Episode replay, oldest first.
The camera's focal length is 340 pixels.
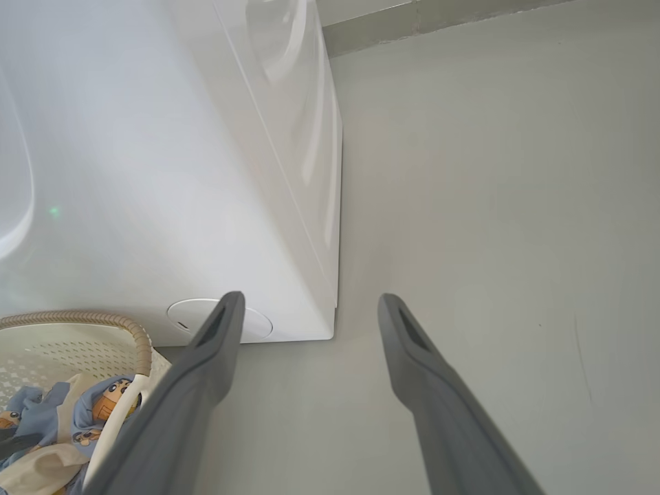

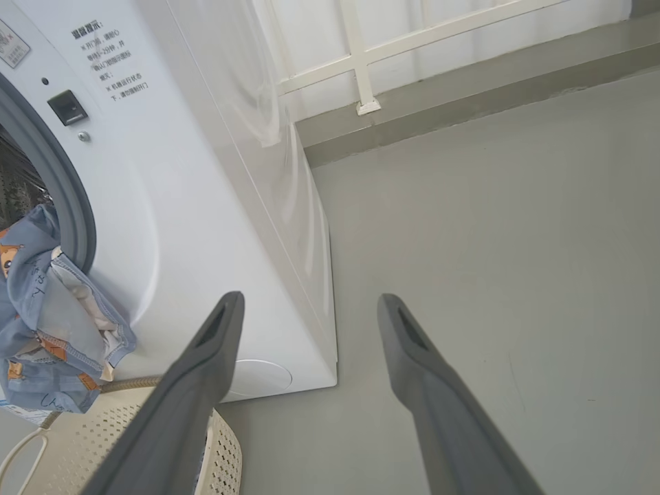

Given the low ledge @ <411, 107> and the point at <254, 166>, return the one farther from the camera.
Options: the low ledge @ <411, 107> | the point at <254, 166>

the low ledge @ <411, 107>

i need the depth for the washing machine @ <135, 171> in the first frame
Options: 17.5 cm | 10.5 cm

17.5 cm

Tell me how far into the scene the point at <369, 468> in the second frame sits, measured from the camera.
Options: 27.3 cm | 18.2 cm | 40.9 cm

40.9 cm

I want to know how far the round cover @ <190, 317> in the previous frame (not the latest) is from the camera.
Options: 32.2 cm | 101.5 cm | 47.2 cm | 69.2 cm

32.2 cm

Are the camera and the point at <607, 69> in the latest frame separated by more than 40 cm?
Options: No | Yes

Yes

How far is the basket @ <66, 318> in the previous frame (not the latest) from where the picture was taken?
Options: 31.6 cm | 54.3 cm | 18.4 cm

31.6 cm

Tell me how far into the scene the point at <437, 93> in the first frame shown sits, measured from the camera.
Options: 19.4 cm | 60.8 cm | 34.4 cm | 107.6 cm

60.8 cm

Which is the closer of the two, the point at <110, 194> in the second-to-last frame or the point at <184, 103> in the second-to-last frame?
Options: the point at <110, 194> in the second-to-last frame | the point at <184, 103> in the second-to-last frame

the point at <184, 103> in the second-to-last frame

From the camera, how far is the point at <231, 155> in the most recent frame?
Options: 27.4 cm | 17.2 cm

27.4 cm

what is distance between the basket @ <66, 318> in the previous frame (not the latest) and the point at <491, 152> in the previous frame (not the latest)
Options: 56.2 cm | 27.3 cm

56.2 cm

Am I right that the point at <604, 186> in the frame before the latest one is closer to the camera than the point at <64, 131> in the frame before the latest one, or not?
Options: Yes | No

No

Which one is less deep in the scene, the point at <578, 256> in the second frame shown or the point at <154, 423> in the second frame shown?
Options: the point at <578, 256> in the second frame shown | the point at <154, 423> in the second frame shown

the point at <154, 423> in the second frame shown

